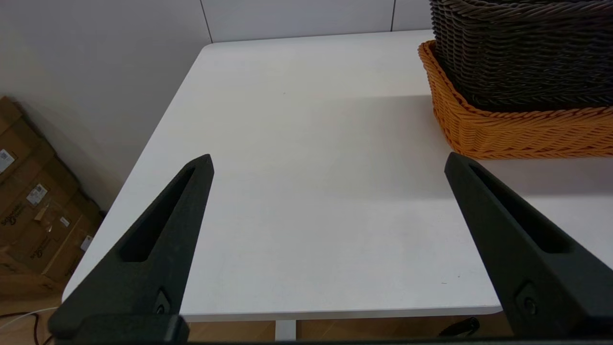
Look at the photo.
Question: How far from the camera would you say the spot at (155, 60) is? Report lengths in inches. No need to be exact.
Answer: 29

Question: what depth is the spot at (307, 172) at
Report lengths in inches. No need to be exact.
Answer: 15

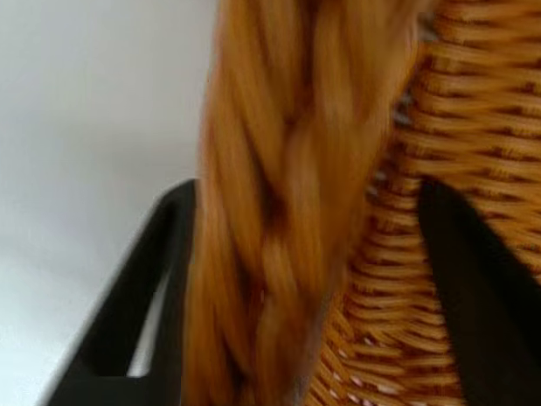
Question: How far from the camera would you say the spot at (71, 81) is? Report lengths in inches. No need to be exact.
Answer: 6

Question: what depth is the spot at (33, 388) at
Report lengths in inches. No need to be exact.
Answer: 8

